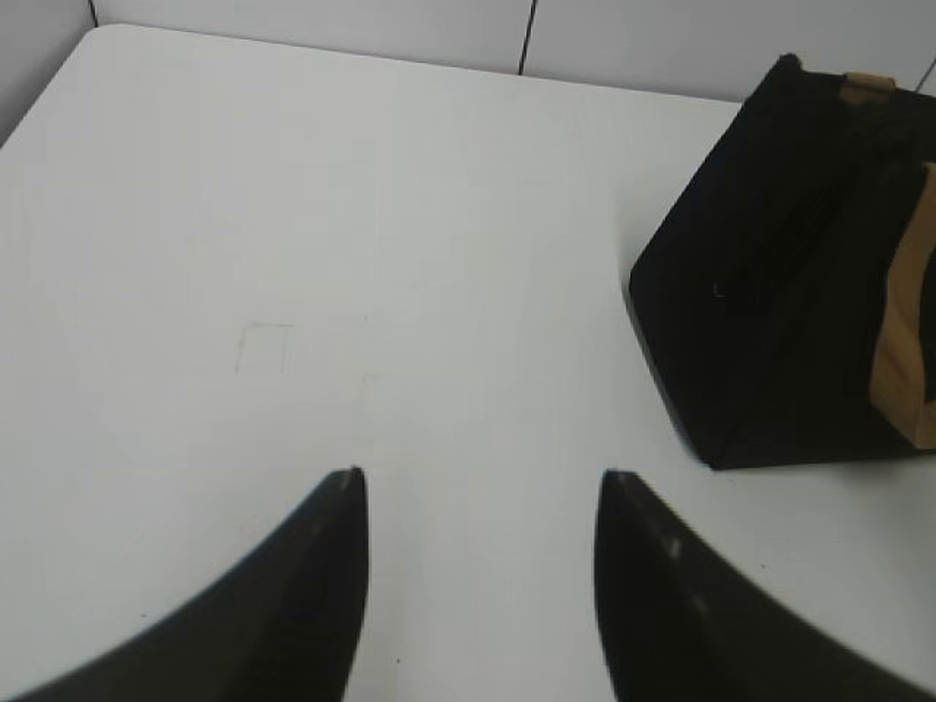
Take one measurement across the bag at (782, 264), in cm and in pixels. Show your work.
Actual size ≈ 22.4 cm
Edges: (782, 57), (782, 462)
Size in pixels = 462 − 57 = 405 px
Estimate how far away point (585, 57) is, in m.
0.68
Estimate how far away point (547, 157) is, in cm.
62.0
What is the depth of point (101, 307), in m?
0.45
